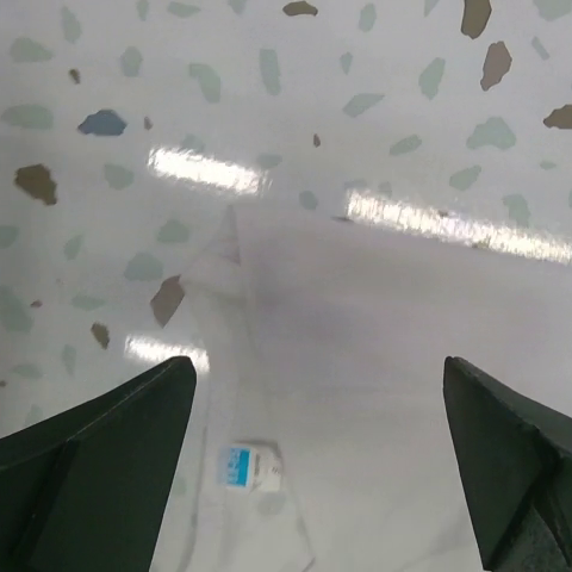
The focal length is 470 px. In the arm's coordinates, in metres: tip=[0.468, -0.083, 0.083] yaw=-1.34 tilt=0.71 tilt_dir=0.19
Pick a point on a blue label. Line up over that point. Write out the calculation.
Blue label: at (237, 471)
Spot straight below the gripper: (317, 324)
Error right in the picture ≈ -0.039 m
Error up in the picture ≈ -0.073 m
Picture right, in the arm's axes = (cos(yaw), sin(yaw)) = (cos(-1.34), sin(-1.34)) = (0.229, -0.973)
Picture up, in the arm's axes = (-sin(yaw), cos(yaw)) = (0.973, 0.229)
Move = error right × picture right + error up × picture up = -0.039 × (0.229, -0.973) + (-0.073) × (0.973, 0.229) = (-0.080, 0.021) m
New position = tip + move = (0.468, -0.083) + (-0.080, 0.021) = (0.388, -0.062) m
Distance to move = √((-0.080)² + 0.021²) = 0.083 m
Already lined up (within 0.02 m)? 0.083 ≥ 0.02, so no
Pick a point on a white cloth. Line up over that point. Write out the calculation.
White cloth: at (352, 312)
Spot straight below the gripper: (317, 324)
Error right in the picture ≈ 0.017 m
Error up in the picture ≈ 0.005 m
Picture right, in the arm's axes = (cos(yaw), sin(yaw)) = (cos(-1.34), sin(-1.34)) = (0.229, -0.973)
Picture up, in the arm's axes = (-sin(yaw), cos(yaw)) = (0.973, 0.229)
Move = error right × picture right + error up × picture up = 0.017 × (0.229, -0.973) + 0.005 × (0.973, 0.229) = (0.009, -0.015) m
New position = tip + move = (0.468, -0.083) + (0.009, -0.015) = (0.477, -0.098) m
Distance to move = √(0.009² + (-0.015)²) = 0.017 m
Already lined up (within 0.02 m)? 0.017 < 0.02, so yes
